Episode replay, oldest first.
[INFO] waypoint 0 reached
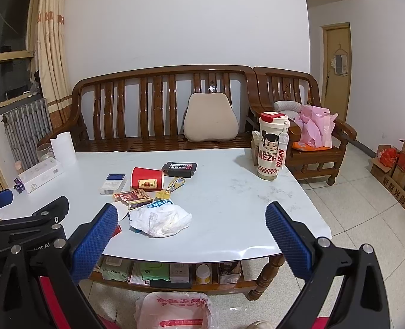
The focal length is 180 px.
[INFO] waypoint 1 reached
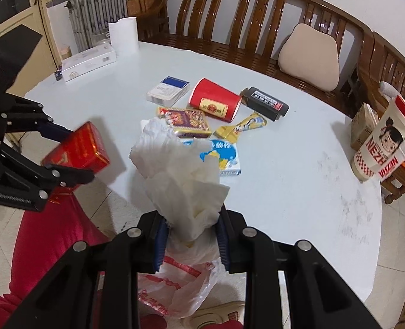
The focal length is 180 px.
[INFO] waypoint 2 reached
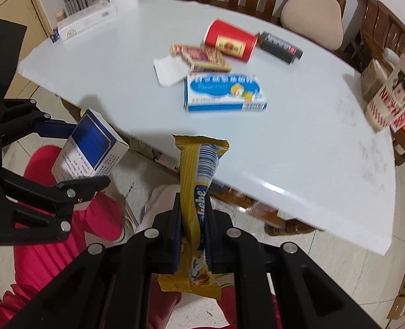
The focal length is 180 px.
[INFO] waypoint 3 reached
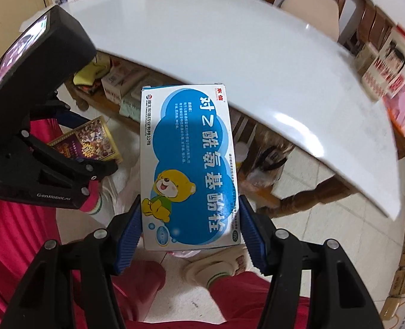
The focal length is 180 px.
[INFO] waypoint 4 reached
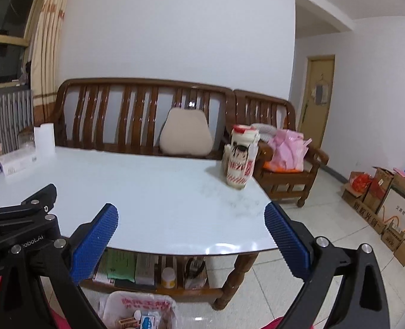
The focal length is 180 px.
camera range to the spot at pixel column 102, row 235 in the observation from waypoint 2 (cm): 46
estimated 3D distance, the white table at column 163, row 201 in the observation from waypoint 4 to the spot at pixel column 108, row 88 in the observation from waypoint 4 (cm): 142
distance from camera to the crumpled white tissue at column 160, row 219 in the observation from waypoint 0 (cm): 36
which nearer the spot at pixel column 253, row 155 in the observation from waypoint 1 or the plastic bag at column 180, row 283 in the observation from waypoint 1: spot at pixel column 253, row 155 in the observation from waypoint 1
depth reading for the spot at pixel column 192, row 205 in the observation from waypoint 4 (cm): 48
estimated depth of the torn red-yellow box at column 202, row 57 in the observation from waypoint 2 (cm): 25
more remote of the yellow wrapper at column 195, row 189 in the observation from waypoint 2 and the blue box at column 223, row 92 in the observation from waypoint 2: blue box
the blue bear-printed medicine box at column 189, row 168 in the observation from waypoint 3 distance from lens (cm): 11
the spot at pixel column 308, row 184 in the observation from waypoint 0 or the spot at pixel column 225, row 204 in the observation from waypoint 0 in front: spot at pixel column 225, row 204 in the observation from waypoint 0
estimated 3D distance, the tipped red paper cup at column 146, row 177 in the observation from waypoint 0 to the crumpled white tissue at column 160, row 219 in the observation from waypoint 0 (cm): 16
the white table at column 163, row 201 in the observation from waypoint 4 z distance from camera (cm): 48
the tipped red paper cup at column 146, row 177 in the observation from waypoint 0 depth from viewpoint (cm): 48
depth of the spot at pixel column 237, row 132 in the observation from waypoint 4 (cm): 52
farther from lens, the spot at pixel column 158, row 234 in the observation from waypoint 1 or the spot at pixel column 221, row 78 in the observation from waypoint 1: spot at pixel column 221, row 78 in the observation from waypoint 1
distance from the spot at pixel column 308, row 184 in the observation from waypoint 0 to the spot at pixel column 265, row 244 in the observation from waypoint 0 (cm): 126
